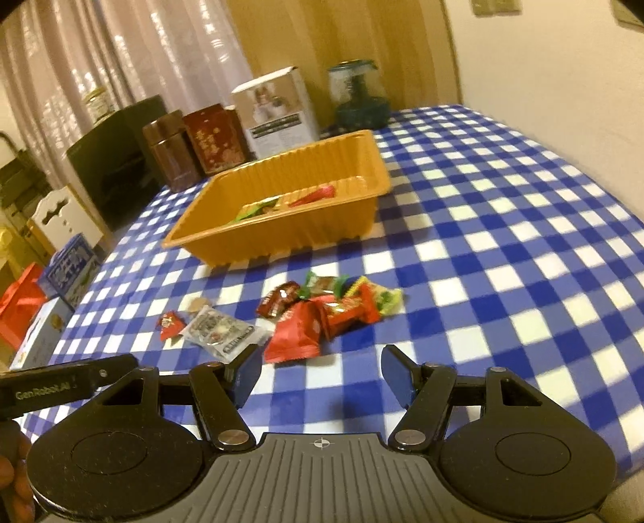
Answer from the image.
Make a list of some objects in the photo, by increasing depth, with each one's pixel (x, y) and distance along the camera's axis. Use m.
1. red orange candy wrapper: [296, 334], 0.222 m
2. red orange candy wrapper: [337, 316], 0.238 m
3. yellow candy wrapper: [388, 301], 0.243 m
4. clear plastic packet: [224, 336], 0.251 m
5. green candy wrapper: [314, 285], 0.275 m
6. brown candy wrapper: [280, 299], 0.275 m
7. red orange candy wrapper: [171, 325], 0.291 m
8. red orange candy wrapper: [328, 191], 0.306 m
9. green candy wrapper: [259, 208], 0.396 m
10. orange plastic basket: [353, 163], 0.436 m
11. white cardboard box: [274, 110], 0.543 m
12. glass jar: [358, 94], 0.549 m
13. brown canister: [167, 137], 0.586 m
14. glass jar: [98, 103], 0.691 m

